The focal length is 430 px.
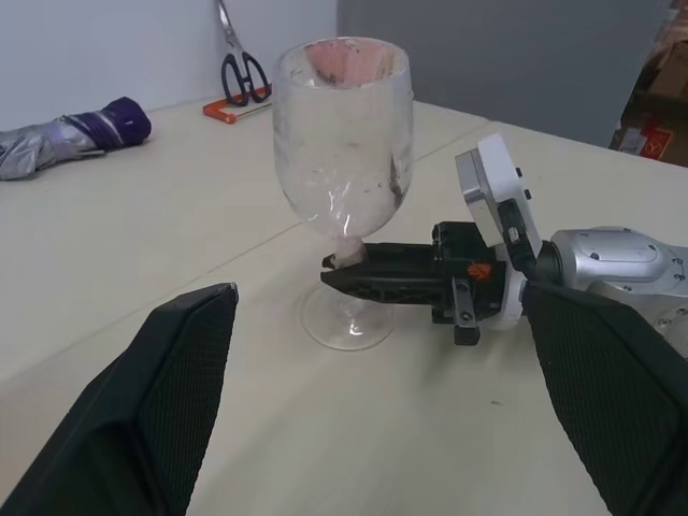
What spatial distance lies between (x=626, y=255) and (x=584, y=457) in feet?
0.609

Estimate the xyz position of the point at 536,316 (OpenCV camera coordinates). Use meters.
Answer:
(0.045, 0.013, 0.099)

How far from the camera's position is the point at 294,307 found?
309 millimetres

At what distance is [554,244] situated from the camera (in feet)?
0.801

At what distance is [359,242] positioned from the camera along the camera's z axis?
244 millimetres

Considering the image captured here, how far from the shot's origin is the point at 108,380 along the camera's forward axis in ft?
0.208

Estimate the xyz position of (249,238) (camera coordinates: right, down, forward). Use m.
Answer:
(-0.084, -0.020, 0.382)

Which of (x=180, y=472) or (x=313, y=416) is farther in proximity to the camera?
(x=313, y=416)

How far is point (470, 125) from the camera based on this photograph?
0.681 metres

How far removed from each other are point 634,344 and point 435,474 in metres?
0.174

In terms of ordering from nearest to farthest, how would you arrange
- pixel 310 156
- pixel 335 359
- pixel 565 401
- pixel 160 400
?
pixel 160 400 < pixel 565 401 < pixel 310 156 < pixel 335 359

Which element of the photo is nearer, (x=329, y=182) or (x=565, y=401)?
(x=565, y=401)

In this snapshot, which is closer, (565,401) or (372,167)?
(565,401)

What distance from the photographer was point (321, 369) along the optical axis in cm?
26.5

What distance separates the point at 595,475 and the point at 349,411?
17.7 centimetres

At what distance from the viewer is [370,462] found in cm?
21.7

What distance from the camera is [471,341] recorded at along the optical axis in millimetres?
220

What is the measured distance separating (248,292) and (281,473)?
142 millimetres

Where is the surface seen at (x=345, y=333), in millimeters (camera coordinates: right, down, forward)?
(1, 50, 291)

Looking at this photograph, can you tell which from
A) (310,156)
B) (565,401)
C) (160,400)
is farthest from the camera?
(310,156)

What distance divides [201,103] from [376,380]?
2.015ft

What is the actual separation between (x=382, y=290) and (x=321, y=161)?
0.095 metres

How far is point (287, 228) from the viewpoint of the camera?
0.398 metres
